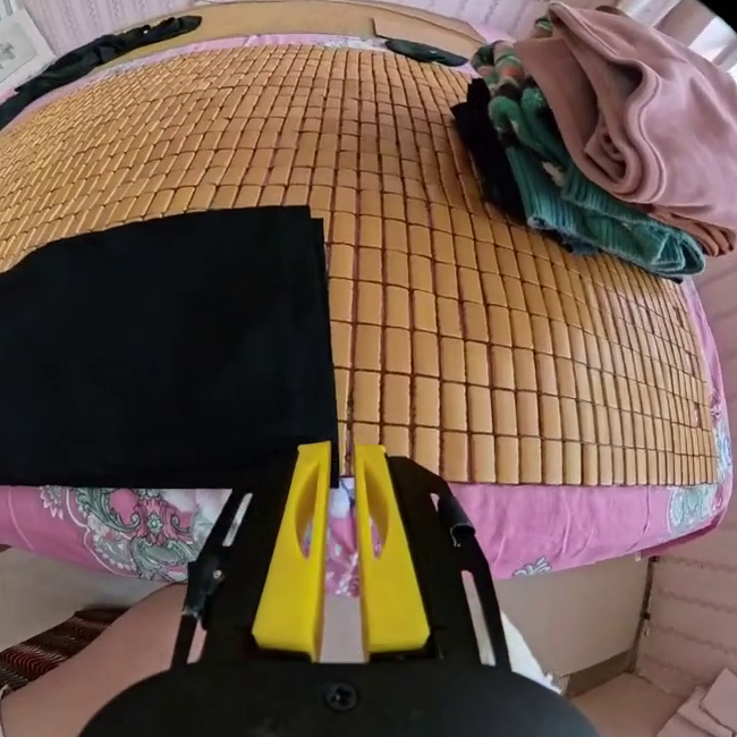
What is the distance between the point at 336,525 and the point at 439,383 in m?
0.123

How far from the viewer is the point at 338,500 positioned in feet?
0.633

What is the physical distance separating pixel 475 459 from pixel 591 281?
25.7 centimetres

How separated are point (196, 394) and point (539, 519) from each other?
0.876 feet

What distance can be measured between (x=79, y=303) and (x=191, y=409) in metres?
0.150

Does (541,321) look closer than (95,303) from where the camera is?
No

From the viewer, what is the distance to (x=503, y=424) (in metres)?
0.226

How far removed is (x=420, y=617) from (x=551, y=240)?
1.216 ft

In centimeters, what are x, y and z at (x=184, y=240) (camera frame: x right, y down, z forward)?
(-14.3, -11.0, 22.5)

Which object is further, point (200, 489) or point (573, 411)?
point (573, 411)

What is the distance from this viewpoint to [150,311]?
0.203m

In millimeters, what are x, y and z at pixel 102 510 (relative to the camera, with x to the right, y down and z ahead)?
(-189, 89, 159)

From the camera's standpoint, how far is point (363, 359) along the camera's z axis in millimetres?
223

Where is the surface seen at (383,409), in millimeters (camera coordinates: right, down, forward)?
(10, 28, 214)

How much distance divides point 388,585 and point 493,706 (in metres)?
0.035

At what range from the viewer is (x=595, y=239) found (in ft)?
0.938

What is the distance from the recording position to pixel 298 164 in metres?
0.289

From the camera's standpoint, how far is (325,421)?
0.199 meters

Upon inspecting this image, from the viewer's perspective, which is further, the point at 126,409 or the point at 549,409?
the point at 549,409

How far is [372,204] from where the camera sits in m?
0.275

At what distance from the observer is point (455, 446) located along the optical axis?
0.214 metres
